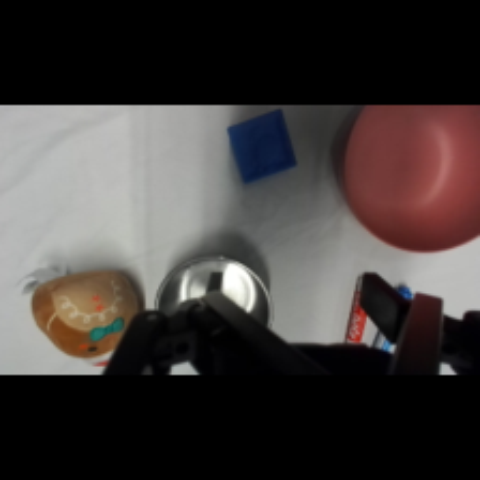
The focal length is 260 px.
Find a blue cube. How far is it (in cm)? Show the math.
Position in the image: (262, 144)
Edges: (235, 156), (287, 137)
Size in the image = √((287 - 235)² + (156 - 137)²) = 55 px
Actual size ≈ 5.4 cm
Distance = focal length · actual size / size in the image = 260 · 5.4 / 55 = 25.5 cm
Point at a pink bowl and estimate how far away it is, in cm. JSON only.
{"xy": [416, 176], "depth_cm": 30.2}
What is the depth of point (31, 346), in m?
0.35
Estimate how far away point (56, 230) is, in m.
0.32
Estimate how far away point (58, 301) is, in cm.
25.4
